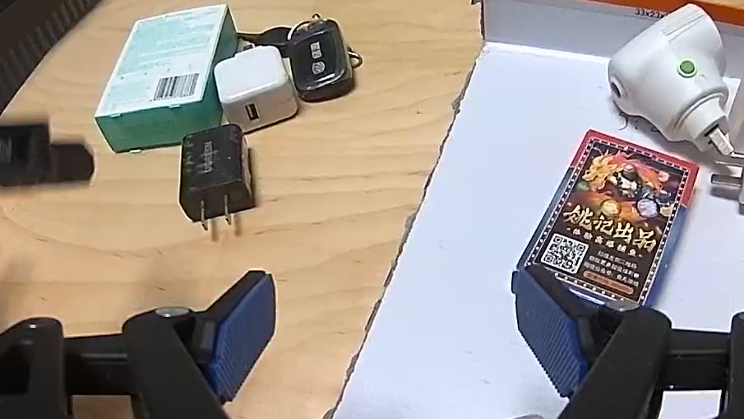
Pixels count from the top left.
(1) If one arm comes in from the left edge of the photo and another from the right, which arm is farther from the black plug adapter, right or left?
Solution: right
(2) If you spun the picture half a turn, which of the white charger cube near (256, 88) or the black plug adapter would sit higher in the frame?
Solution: the black plug adapter
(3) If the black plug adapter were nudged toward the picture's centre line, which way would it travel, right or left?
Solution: right
